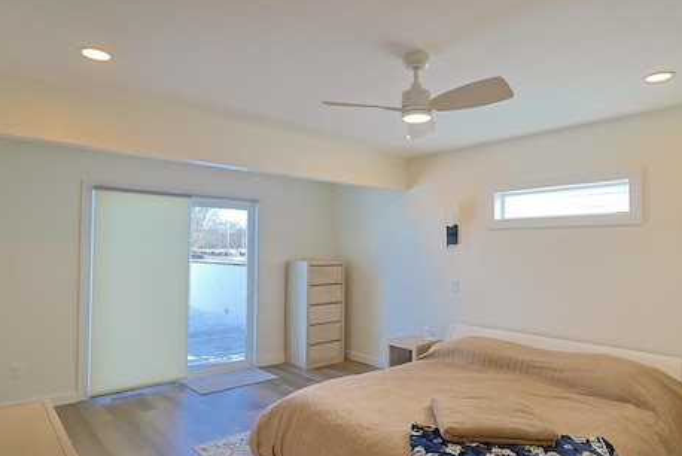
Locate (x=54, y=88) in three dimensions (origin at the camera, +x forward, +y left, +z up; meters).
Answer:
(2.89, 1.85, 0.90)

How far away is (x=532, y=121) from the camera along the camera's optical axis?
136 inches

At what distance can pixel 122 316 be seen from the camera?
14.1 ft

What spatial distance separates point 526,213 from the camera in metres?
3.95

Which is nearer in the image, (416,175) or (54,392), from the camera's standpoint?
(54,392)

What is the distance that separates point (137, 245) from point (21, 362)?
1353 millimetres

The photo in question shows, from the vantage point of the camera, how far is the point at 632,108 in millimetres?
3113

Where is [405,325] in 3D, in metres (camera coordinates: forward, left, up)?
(4.96, -0.76, -1.13)

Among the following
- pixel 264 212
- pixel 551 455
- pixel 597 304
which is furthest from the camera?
pixel 264 212

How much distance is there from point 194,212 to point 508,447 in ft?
12.9

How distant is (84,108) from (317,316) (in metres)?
3.31

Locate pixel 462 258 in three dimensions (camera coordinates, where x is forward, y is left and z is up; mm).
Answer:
(4396, -1248, -317)

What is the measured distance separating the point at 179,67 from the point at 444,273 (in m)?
3.17

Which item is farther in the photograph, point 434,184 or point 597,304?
point 434,184

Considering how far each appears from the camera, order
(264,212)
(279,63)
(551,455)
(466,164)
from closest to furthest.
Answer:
1. (551,455)
2. (279,63)
3. (466,164)
4. (264,212)

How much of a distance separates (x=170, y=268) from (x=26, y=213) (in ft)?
4.33

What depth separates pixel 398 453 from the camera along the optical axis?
2092 millimetres

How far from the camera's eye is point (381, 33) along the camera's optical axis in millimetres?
2106

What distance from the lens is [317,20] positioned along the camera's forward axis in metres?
2.00

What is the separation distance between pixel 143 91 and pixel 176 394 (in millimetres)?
2837

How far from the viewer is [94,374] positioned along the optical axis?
412 cm

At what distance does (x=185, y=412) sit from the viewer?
3799 mm
